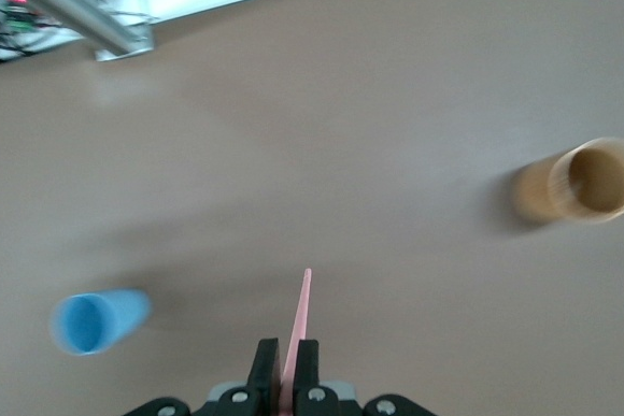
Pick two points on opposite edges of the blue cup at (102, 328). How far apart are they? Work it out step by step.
Actual size: about 7.4 cm
Edges: (97, 291), (105, 350)
Size in pixels = sqrt((105 - 97)^2 + (350 - 291)^2) = 60 px
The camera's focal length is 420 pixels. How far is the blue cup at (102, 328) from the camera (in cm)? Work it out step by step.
Distance from the camera = focal length * actual size / size in pixels = 420 * 7.4 / 60 = 51.8 cm
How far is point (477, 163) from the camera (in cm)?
54.2
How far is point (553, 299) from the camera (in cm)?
52.7
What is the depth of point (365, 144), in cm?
56.4
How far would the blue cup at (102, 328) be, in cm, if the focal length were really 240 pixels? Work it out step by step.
Distance from the camera = focal length * actual size / size in pixels = 240 * 7.4 / 60 = 29.6 cm
